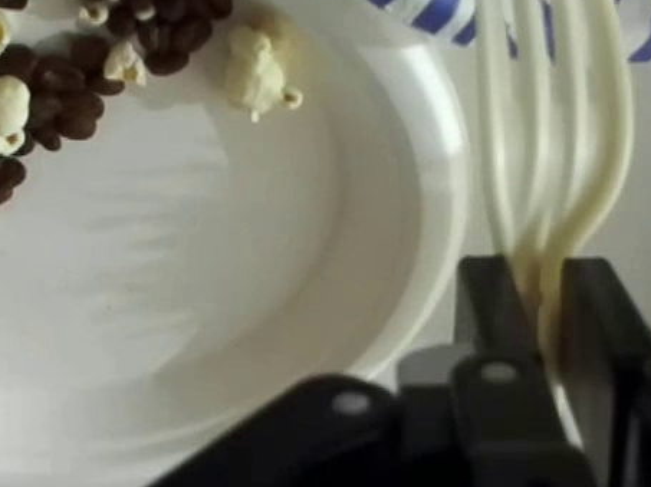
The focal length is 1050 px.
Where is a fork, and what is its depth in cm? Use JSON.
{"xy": [564, 122], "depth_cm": 16.8}
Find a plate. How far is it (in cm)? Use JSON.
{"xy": [219, 252], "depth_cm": 29.1}
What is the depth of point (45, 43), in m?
0.234
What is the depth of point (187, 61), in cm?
24.0
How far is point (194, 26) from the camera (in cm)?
23.0
